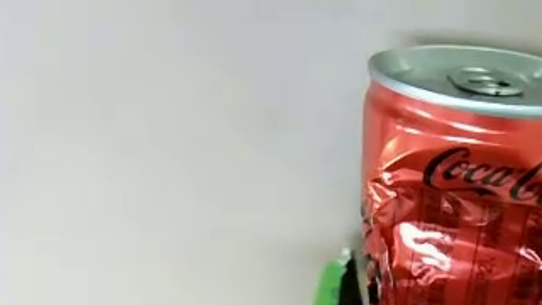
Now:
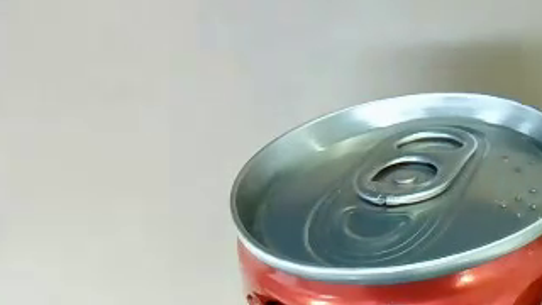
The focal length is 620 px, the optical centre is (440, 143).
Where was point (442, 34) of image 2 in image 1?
[449, 23]
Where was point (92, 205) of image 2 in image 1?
[73, 201]
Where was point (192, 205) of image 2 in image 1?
[177, 203]
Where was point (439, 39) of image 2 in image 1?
[446, 28]
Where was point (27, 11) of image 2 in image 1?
out of view
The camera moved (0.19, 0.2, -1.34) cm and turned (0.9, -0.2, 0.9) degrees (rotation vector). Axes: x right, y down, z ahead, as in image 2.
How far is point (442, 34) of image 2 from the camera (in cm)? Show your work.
Match in image 1: (449, 23)
Lens distortion: small
With the camera's turn undone = (449, 23) rotated by (-0.9, 0.2, -0.9) degrees = (449, 33)
Shift in x = 449 - 442 = 7 px, too small to triangulate
Estimated depth ≈ 16.5 cm
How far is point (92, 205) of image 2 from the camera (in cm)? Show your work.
Match in image 1: (73, 201)
Lens distortion: too large to triangulate
Estimated depth ≈ 18.9 cm
